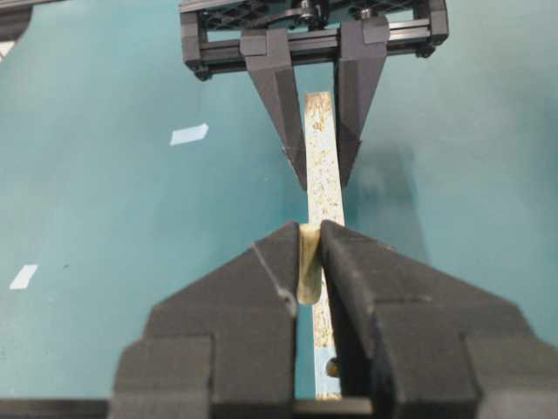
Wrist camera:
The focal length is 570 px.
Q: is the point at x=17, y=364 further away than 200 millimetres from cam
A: Yes
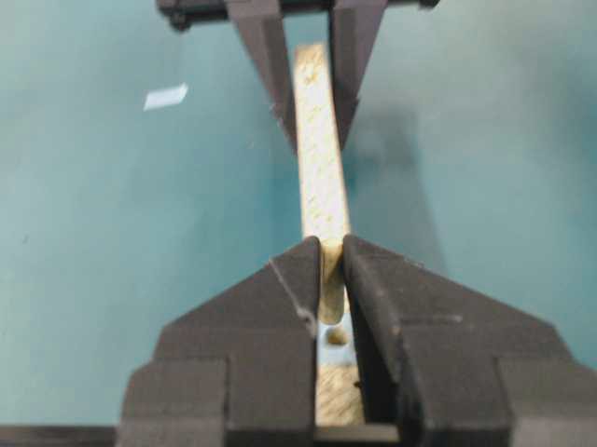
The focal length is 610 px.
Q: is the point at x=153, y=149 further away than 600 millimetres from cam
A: No
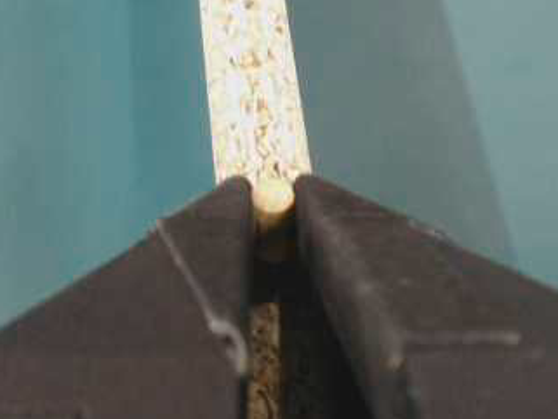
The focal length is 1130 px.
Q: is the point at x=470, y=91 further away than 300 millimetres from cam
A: No
